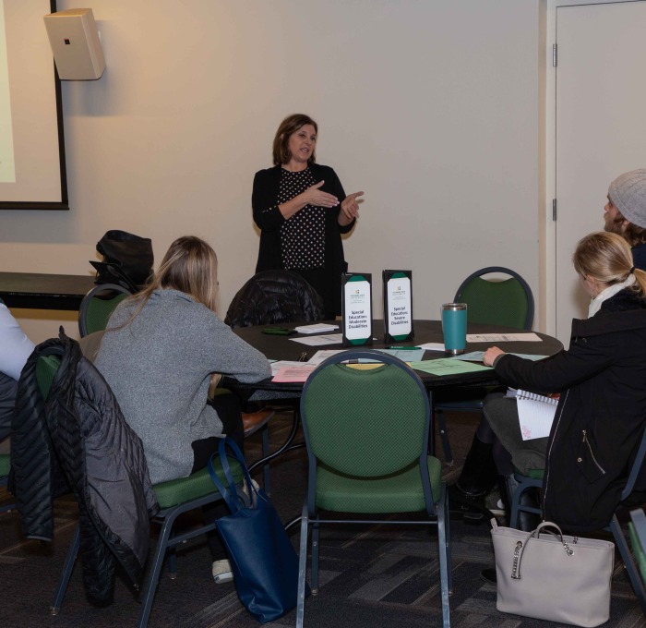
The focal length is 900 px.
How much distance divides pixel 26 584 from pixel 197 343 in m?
1.11

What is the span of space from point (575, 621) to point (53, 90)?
4737 mm

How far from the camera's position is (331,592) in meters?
2.84

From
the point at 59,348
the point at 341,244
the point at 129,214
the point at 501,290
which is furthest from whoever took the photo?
the point at 129,214

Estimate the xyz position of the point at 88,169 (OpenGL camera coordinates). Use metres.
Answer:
(-1.53, 0.94, -5.88)

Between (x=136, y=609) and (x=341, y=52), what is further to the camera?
(x=341, y=52)

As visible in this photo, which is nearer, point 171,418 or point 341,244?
point 171,418

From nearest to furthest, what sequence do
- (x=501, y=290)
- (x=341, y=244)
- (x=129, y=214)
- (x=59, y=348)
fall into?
(x=59, y=348) < (x=501, y=290) < (x=341, y=244) < (x=129, y=214)

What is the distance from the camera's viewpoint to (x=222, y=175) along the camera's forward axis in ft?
18.2

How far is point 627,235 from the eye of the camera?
131 inches

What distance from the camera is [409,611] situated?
2.69 metres

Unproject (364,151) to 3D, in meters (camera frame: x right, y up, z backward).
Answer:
(0.24, 0.94, -5.23)

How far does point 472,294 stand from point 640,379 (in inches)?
68.5

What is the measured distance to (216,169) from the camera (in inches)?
219

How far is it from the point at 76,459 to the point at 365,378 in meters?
0.77

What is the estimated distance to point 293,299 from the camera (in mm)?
3992

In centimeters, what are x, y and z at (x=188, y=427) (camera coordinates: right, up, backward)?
(-40, -33, -266)

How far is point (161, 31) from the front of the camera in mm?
5562

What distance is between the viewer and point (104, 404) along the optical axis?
7.68 ft

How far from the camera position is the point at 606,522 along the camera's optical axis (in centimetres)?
247

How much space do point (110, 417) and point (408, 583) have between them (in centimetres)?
116

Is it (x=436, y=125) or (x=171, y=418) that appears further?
(x=436, y=125)

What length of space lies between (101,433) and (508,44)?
347cm
